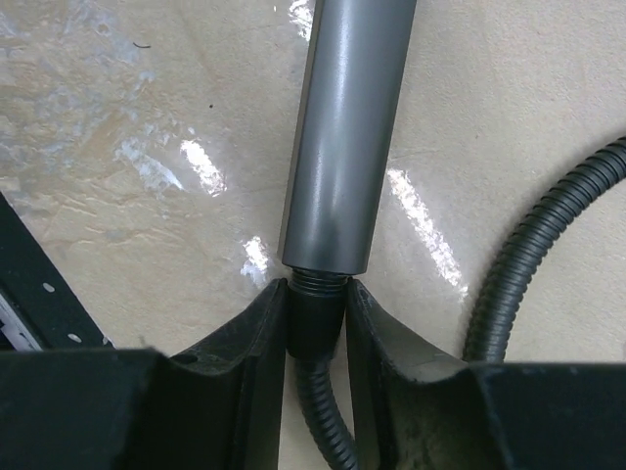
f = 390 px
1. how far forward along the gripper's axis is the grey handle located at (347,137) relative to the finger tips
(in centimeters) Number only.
2.3
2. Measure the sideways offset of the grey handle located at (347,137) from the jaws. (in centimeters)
right by 1.0
